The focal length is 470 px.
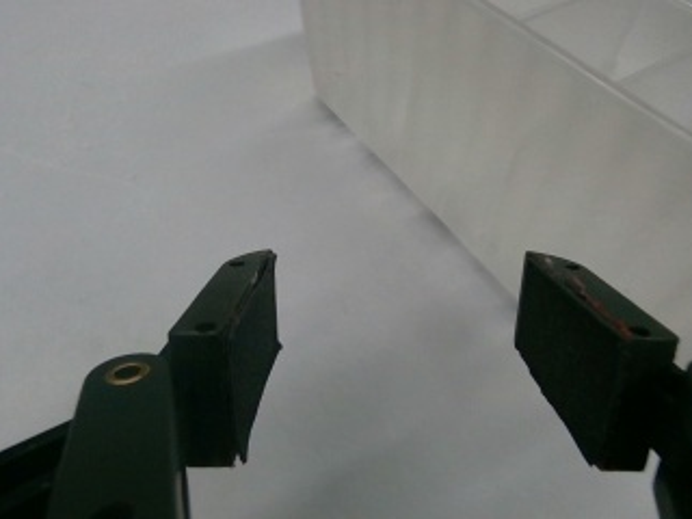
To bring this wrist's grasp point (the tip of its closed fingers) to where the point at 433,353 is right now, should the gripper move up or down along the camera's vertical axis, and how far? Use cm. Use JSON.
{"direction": "down", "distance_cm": 2.6}

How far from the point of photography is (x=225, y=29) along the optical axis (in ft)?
0.90

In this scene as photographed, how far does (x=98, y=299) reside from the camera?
0.17 meters

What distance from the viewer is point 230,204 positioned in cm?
19.6

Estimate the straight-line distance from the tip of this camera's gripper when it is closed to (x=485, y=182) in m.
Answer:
0.06

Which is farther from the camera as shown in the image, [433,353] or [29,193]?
[29,193]

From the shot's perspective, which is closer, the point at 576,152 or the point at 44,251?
the point at 576,152

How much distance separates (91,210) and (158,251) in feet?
0.13

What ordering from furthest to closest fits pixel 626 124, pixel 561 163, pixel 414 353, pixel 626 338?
pixel 414 353 → pixel 561 163 → pixel 626 124 → pixel 626 338

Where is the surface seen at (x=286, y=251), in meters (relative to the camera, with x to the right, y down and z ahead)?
(-0.023, -0.003, 0.183)

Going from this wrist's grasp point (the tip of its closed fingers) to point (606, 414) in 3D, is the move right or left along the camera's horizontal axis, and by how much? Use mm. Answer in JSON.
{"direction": "right", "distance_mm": 29}

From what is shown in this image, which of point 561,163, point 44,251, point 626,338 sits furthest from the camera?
point 44,251

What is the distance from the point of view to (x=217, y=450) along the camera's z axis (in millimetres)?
74

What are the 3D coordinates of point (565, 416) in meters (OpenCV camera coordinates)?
(0.040, 0.029, 0.085)

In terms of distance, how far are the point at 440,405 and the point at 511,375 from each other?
0.03 meters

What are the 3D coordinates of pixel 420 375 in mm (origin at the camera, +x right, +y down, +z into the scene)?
(25, 38, 155)

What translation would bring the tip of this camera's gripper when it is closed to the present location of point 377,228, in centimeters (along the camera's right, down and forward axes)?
(0.1, -1.9, 7.7)

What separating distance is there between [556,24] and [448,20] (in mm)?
81

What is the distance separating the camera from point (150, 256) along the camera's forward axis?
0.18 metres

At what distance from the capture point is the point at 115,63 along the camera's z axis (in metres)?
0.25

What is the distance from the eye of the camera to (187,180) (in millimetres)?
204

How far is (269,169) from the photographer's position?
20.8cm

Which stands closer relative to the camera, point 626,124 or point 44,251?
point 626,124

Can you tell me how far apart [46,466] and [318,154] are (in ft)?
0.56

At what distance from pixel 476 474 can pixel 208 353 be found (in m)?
0.10

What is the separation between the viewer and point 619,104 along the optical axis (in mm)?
99

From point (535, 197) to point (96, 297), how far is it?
15.3 centimetres
